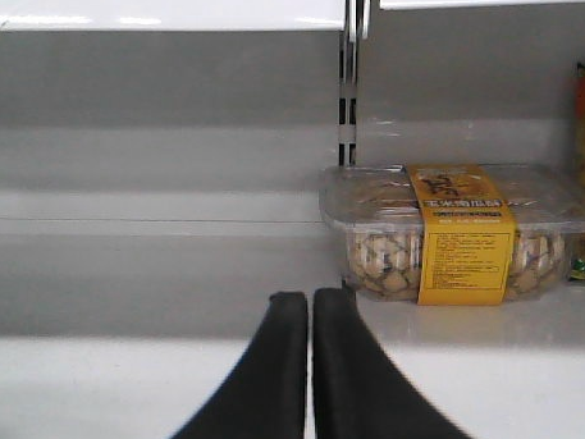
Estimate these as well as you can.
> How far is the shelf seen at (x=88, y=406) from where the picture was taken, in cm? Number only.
46.4
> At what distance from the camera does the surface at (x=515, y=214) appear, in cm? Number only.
52.6
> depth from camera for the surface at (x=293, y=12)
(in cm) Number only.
27.4
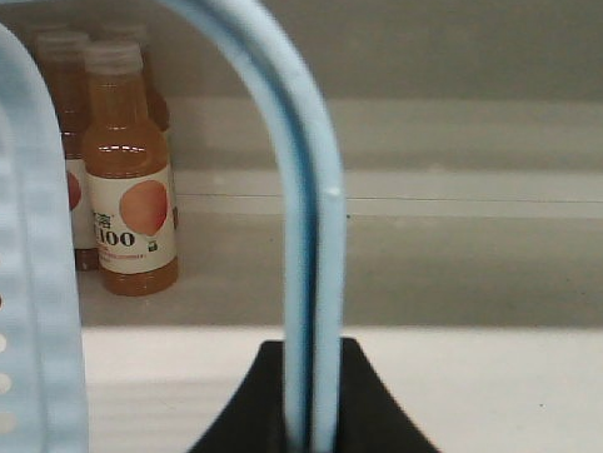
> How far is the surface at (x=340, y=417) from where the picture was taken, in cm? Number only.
9.0
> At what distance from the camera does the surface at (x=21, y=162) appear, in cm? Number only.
21.5
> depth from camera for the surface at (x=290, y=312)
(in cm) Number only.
10.0
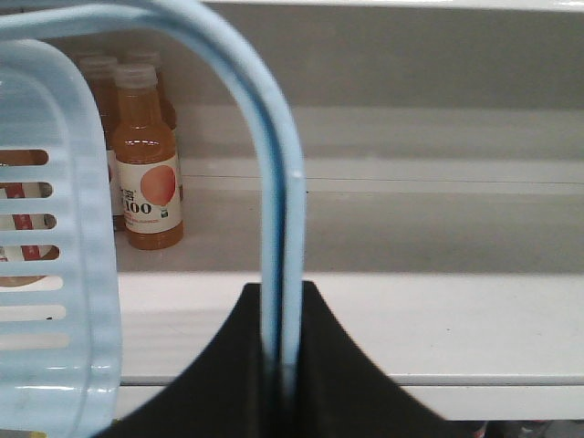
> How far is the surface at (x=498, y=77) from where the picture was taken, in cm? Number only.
58.8
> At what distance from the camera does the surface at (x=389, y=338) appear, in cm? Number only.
40.0
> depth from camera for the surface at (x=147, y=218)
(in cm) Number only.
50.6
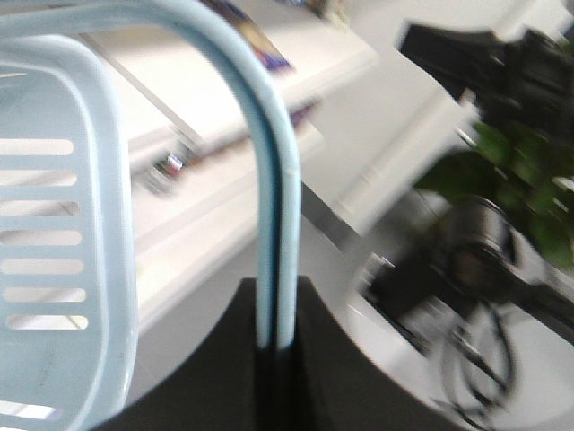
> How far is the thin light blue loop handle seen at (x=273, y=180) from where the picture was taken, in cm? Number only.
8.8
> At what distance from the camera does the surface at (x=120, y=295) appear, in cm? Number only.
25.9
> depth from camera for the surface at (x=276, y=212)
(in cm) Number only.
9.1
